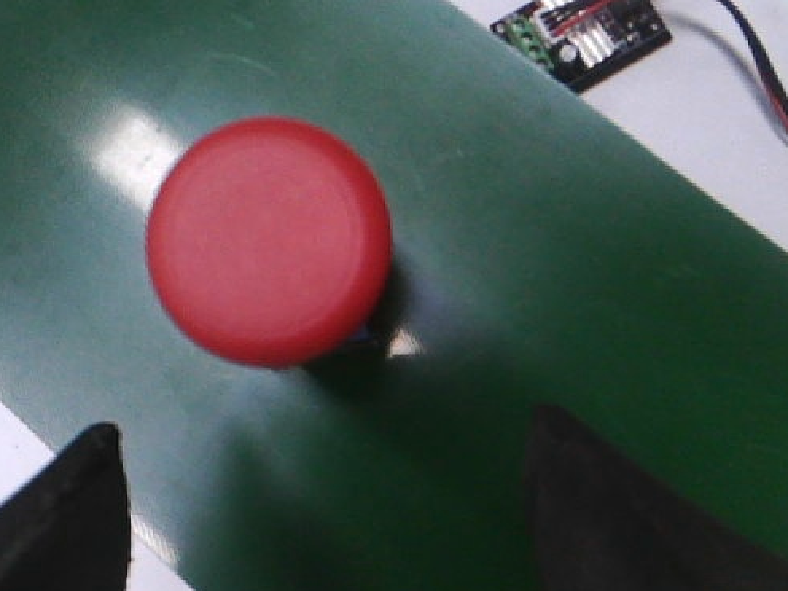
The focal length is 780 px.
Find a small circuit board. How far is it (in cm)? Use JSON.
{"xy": [585, 27], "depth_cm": 25.3}
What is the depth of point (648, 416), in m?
0.178
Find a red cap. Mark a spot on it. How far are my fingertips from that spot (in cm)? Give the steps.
Where the fingertips would meet: at (336, 477), depth ≈ 11.7 cm
Red cap: at (269, 239), depth ≈ 11.7 cm
Ahead = object depth - fingertip depth = 11.7 - 11.7 = 0.0 cm
Right of the fingertips ≈ -1.0 cm
Down from the fingertips ≈ -3.5 cm
Straight-line distance = √(ahead² + right² + down²) = √(0.0² + (-1.0)² + (-3.5)²) = 3.6 cm
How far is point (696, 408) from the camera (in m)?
0.177
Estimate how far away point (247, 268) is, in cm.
11.7
